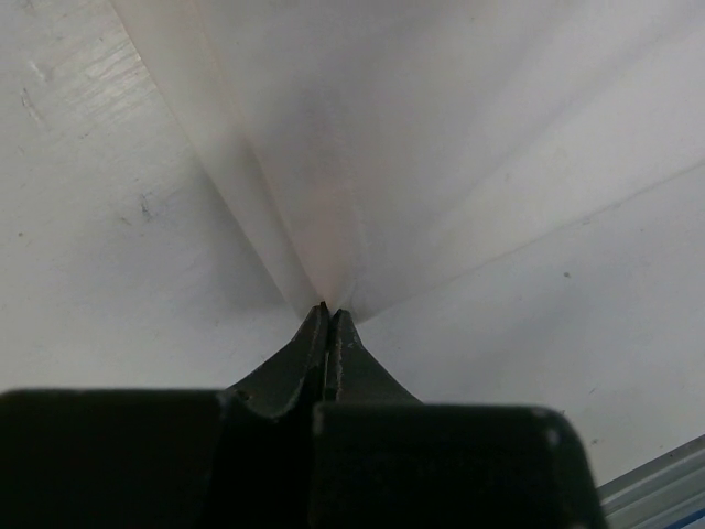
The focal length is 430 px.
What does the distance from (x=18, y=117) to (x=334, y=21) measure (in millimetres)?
92

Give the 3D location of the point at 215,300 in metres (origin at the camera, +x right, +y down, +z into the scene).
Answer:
(-0.049, 0.012, 0.154)

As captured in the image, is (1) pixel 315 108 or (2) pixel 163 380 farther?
(2) pixel 163 380

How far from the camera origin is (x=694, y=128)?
0.159 metres

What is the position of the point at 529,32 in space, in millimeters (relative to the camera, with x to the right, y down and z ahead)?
(55, -73, 132)

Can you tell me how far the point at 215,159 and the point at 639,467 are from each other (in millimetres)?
295

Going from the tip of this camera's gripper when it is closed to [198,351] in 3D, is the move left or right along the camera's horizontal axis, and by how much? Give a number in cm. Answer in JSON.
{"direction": "left", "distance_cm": 5.2}

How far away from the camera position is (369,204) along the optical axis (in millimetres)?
149

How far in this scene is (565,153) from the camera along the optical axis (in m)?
0.154

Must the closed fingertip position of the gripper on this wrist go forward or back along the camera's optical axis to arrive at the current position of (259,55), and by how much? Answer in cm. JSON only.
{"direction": "back", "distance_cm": 2.8}

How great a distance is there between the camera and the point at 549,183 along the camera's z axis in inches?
6.22

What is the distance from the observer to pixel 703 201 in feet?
0.578

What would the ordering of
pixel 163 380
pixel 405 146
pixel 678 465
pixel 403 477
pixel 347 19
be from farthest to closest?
pixel 678 465 → pixel 163 380 → pixel 405 146 → pixel 347 19 → pixel 403 477

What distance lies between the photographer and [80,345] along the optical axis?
15.2cm

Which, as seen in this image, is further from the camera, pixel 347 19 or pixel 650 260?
pixel 650 260

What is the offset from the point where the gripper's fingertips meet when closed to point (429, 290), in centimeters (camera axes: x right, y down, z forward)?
(3.7, -0.9, 2.1)

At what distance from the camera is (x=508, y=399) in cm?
20.8

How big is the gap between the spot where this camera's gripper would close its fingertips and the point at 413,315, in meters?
0.040

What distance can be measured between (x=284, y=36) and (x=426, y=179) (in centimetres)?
6.3

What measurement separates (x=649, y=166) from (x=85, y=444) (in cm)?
19.5

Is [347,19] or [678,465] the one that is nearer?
[347,19]

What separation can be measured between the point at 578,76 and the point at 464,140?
0.142 feet

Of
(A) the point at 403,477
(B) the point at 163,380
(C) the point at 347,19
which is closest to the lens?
(A) the point at 403,477

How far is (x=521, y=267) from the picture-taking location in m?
0.174

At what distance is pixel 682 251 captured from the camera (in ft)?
0.612

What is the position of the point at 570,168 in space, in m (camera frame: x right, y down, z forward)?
(0.080, -0.036, 0.157)
